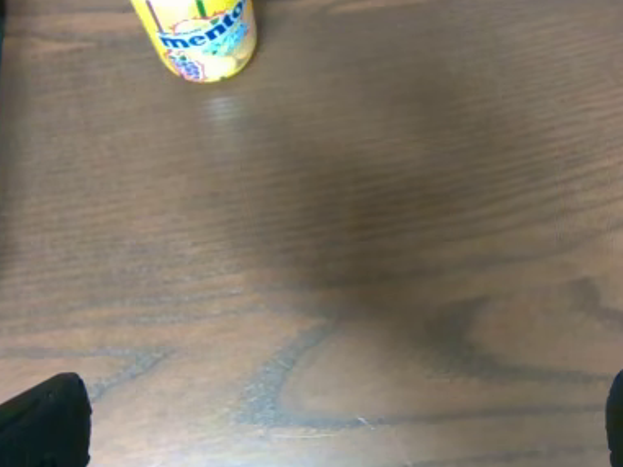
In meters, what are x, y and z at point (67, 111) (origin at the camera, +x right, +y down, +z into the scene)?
(-0.134, -0.068, 0.298)

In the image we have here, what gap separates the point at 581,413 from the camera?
0.250 m

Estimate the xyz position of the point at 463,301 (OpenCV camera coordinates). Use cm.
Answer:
(7.7, 3.4, 26.5)

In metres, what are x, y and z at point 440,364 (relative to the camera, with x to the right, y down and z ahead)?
(0.064, 0.064, 0.258)

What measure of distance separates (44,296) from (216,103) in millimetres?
134

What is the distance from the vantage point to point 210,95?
0.980ft

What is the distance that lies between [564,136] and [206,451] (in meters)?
0.248

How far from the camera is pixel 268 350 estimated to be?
0.860 feet

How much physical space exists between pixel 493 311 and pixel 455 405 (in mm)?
50

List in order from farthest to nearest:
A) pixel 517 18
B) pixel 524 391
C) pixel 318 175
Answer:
pixel 517 18, pixel 318 175, pixel 524 391

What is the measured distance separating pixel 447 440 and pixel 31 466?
206 millimetres

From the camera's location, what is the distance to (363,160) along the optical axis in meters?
0.286

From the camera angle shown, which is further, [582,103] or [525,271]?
[582,103]

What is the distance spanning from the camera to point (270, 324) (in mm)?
265

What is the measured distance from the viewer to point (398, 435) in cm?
25.0

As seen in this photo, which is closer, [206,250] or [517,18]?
[206,250]

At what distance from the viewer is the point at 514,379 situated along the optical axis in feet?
0.836

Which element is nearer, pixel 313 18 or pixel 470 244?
pixel 470 244

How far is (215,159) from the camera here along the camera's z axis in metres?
0.289

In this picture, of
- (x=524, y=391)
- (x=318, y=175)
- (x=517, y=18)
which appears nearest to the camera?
(x=524, y=391)

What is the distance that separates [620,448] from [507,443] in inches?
6.94

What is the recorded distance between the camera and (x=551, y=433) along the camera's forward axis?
24.8 centimetres

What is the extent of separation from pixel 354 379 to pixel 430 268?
0.222ft
